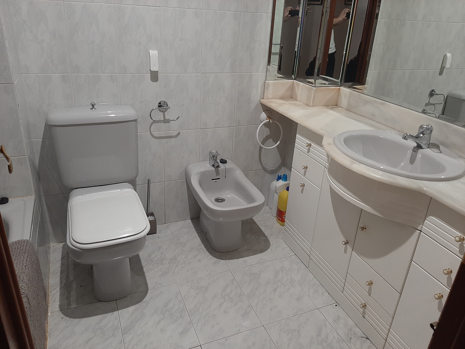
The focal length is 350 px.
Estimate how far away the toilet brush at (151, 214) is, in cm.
213.3
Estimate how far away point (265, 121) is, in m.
2.235
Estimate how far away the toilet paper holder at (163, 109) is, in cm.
197.3
